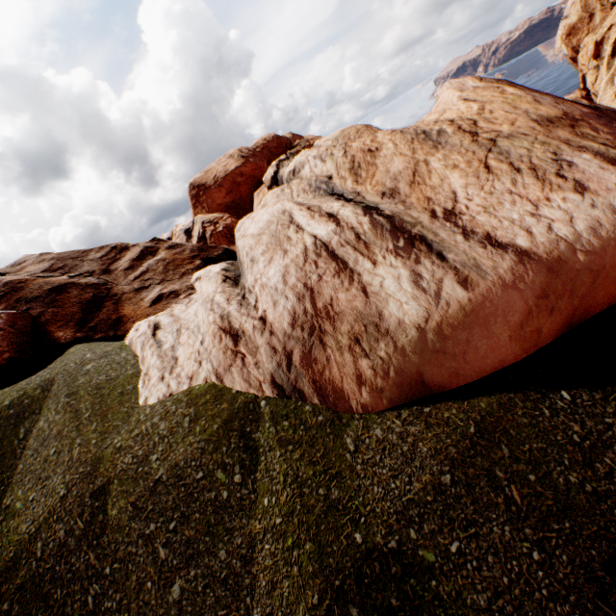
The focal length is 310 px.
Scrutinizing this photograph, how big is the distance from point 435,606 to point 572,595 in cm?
97

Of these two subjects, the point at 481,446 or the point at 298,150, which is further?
the point at 298,150

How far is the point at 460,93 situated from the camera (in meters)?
5.81

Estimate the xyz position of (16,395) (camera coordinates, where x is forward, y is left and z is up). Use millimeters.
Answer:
(4520, 4272, -1278)

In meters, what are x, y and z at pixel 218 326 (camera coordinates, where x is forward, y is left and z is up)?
(3.98, 1.16, -0.24)

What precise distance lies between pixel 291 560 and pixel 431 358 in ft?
7.25

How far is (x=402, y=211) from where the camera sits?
13.2 ft

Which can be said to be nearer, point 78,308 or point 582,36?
point 78,308

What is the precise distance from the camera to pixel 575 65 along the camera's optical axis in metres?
42.3

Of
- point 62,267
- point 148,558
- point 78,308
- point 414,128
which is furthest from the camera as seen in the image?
point 62,267

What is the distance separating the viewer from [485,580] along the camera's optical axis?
7.57 feet

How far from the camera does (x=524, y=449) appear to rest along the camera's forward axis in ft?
8.95

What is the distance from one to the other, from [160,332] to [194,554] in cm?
303

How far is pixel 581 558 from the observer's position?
230 centimetres

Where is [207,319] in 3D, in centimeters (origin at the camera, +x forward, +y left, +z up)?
(422, 138, -15)

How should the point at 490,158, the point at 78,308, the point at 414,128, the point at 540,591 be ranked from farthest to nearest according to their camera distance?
the point at 78,308 > the point at 414,128 > the point at 490,158 > the point at 540,591

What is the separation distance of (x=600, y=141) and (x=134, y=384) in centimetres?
672

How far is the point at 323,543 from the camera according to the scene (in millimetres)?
2562

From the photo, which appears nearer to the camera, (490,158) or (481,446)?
(481,446)

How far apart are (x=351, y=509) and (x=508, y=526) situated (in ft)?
4.07

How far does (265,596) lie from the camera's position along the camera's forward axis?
2.56 metres

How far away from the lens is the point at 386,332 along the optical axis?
129 inches

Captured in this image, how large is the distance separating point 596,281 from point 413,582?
327 centimetres
